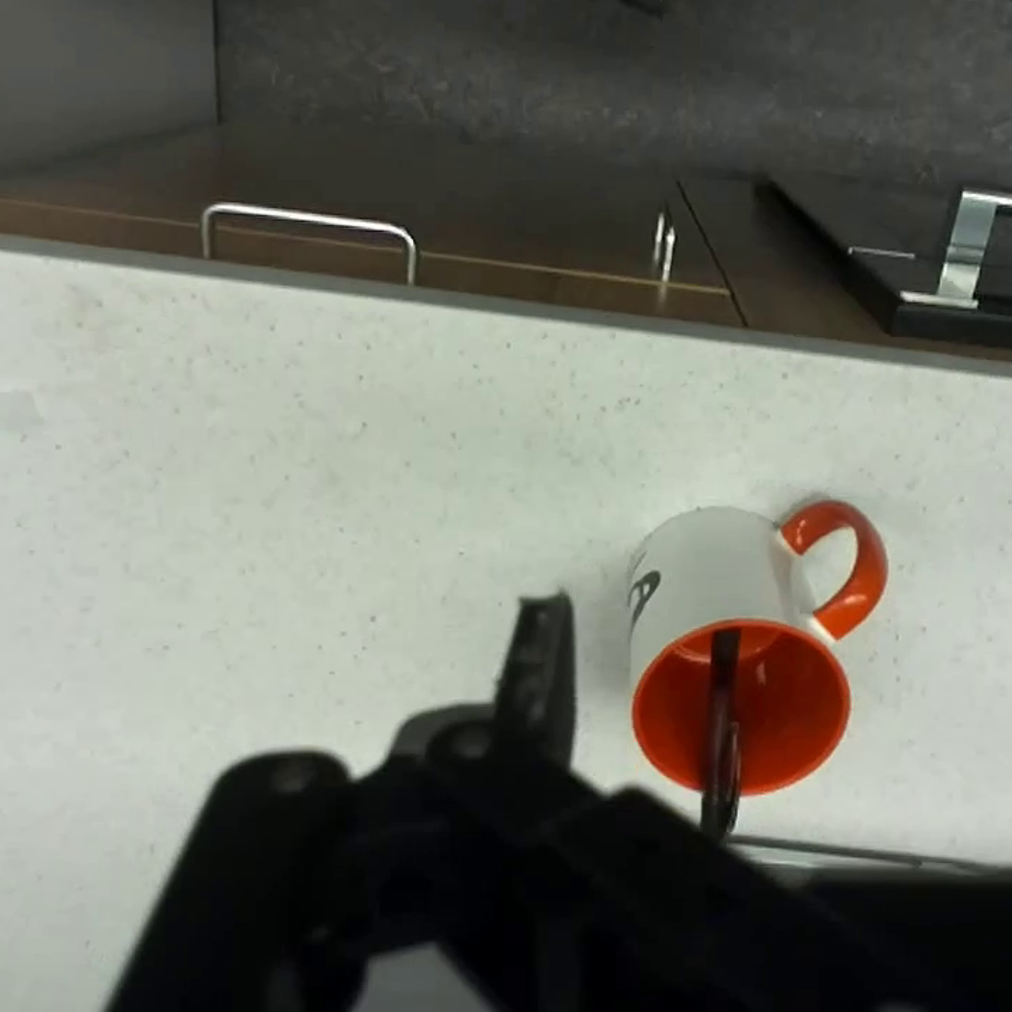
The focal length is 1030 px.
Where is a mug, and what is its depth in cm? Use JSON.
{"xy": [716, 581], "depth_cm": 40.5}
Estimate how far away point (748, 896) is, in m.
0.09
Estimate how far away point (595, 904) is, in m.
0.09
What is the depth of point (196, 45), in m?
1.05
